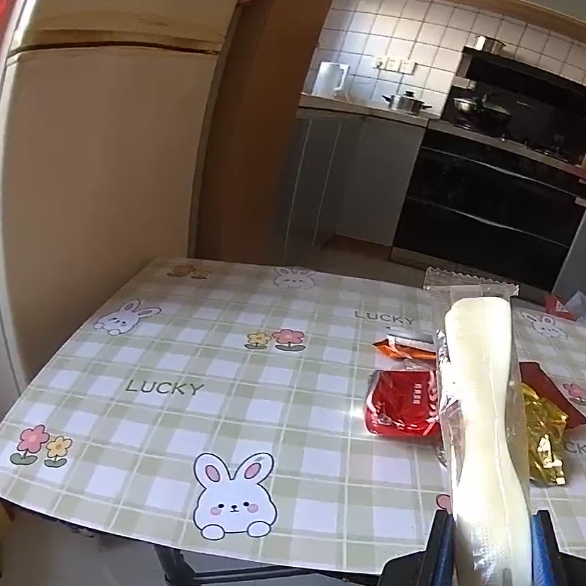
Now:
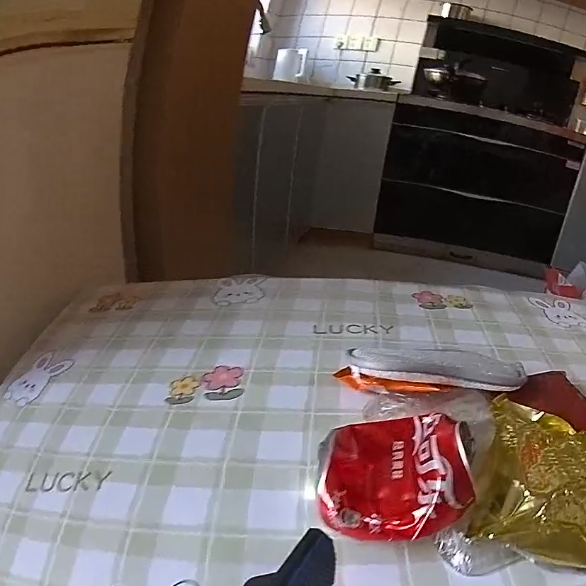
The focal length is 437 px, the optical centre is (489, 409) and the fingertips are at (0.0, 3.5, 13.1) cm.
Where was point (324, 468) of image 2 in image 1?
[371, 390]
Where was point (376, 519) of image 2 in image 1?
[401, 423]
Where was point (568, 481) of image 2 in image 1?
[528, 423]
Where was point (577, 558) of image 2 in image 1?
[530, 474]
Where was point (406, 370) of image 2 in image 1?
[427, 343]
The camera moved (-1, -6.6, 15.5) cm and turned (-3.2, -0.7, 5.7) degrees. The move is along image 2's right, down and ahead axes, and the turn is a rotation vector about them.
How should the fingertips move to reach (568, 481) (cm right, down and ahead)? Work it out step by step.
In image 1: (528, 423)
Lens distortion: small
Without the rotation = (528, 423) rotated by (3.2, 0.7, -5.7) degrees = (533, 394)
Disparity in y = 394 − 481 = -87 px
Pixels from centre = 394 − 409 = -15 px
Depth = (focal length × move down − pixels from centre × move ahead) ÷ disparity = (437 × (-6.6) − (-15) × 15.5) ÷ (-87) = (-2884.2 − (-232.5)) ÷ (-87) = -2651.7 ÷ (-87) = 30.5 cm
Right of the camera = (x − centre x) × depth ÷ focal length = (568 − 489) × 30.5 ÷ 437 = 5.5 cm
Down from the camera = (y − centre y) × depth ÷ focal length = (481 − 409) × 30.5 ÷ 437 = 5.0 cm
Offset = (right, down, depth) − fingertips = (5.5, 5.0, 30.5) − (0.0, 3.5, 13.1) = (5.5, 1.5, 17.4) cm
Would the fingertips close on that exact spot? no
